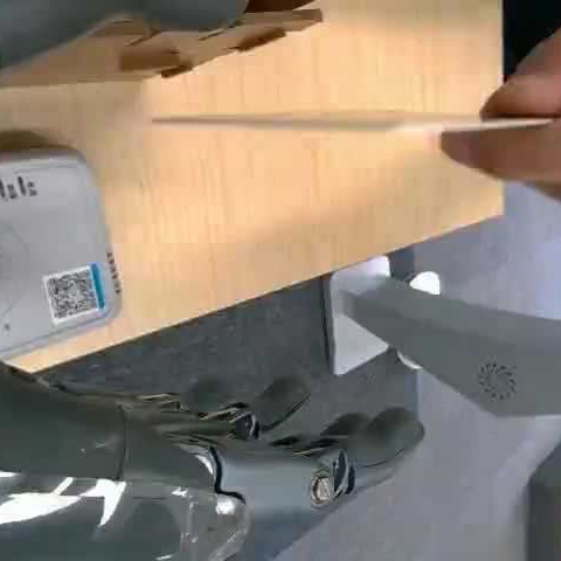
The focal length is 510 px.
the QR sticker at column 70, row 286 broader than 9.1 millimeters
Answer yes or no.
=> Yes
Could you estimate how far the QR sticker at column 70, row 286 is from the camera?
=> 231 millimeters
